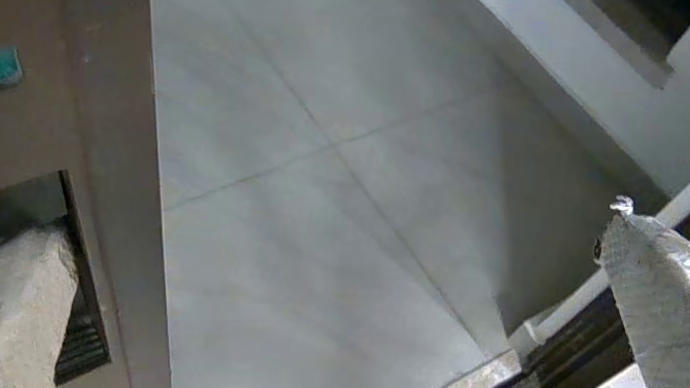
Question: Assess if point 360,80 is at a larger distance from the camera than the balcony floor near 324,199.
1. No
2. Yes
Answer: 2

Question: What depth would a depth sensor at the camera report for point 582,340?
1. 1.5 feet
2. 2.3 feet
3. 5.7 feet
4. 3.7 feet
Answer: 4

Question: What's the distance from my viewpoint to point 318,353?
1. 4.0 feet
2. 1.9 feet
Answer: 1

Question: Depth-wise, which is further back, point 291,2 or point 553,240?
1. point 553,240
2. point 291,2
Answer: 2

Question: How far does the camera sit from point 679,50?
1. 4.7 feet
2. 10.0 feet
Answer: 1

